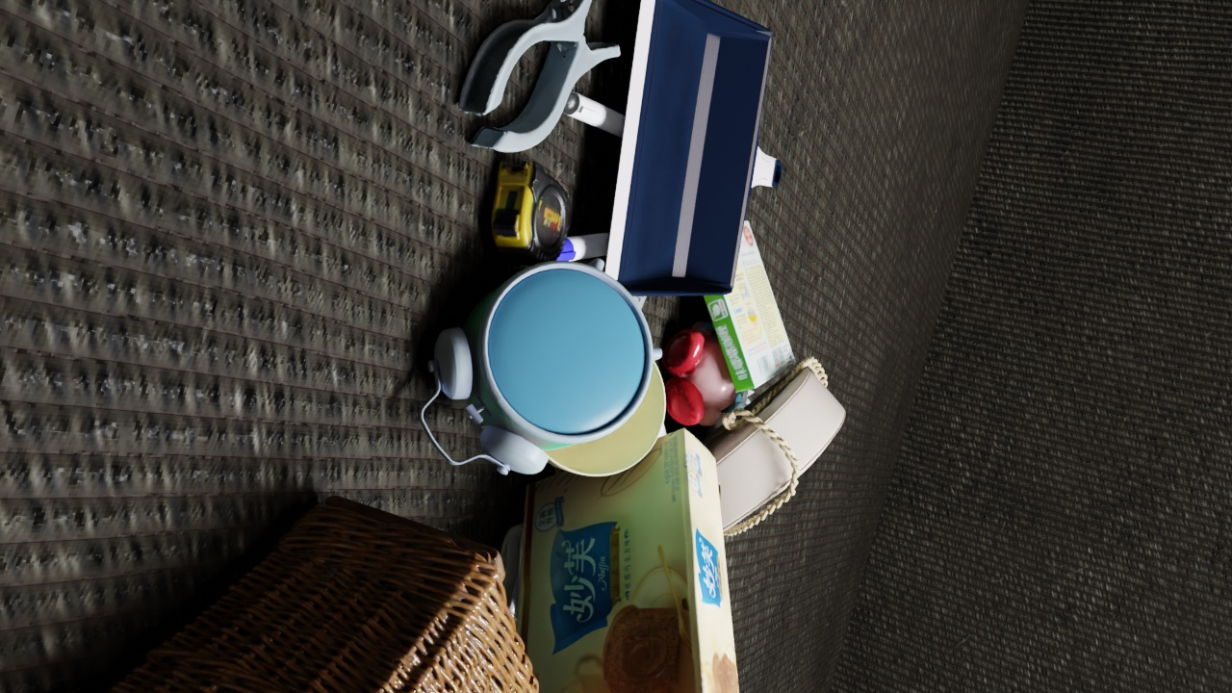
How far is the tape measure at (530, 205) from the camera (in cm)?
60.6
